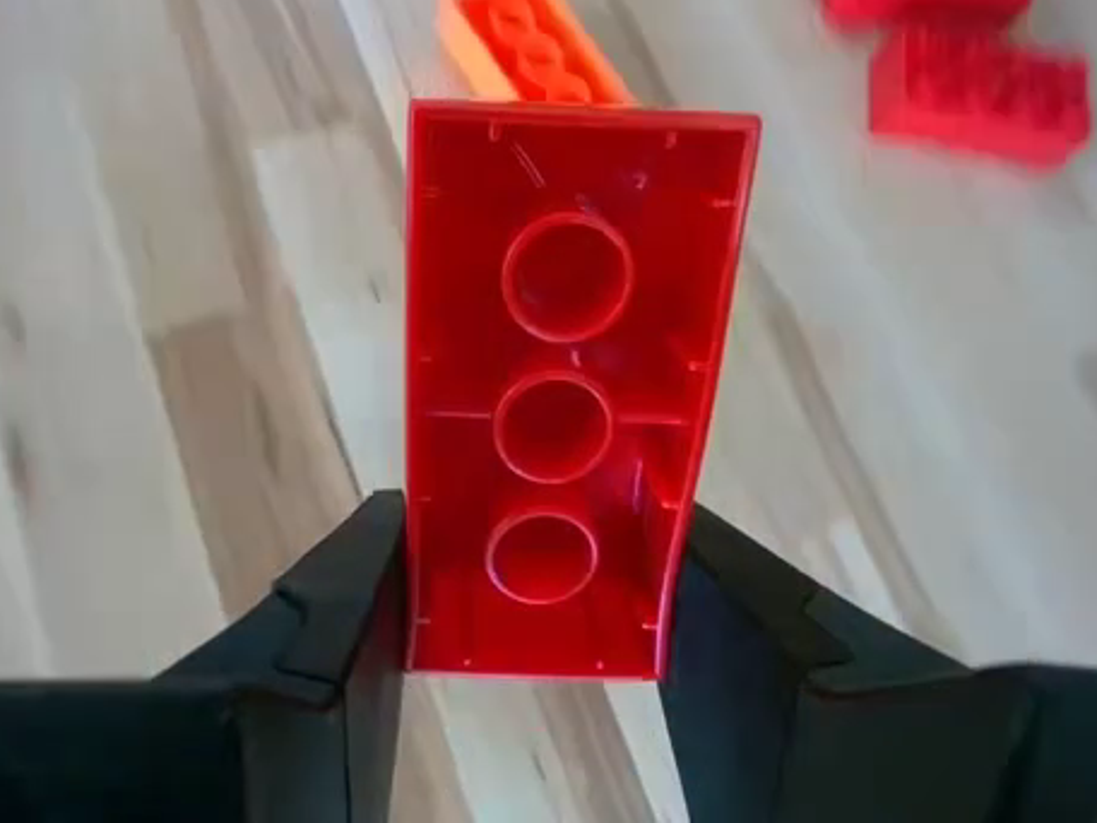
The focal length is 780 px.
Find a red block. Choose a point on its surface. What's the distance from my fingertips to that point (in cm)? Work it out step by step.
Where the fingertips would meet: at (528, 533), depth ≈ 11.0 cm
Red block: at (576, 200), depth ≈ 7.7 cm
Ahead = object depth - fingertip depth = 7.7 - 11.0 = -3.3 cm
Right of the fingertips ≈ 0.2 cm
Down from the fingertips ≈ -3.8 cm
Straight-line distance = √(ahead² + right² + down²) = √((-3.3)² + 0.2² + (-3.8)²) = 5.0 cm
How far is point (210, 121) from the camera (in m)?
0.244
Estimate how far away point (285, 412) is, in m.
0.222
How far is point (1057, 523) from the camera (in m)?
0.238
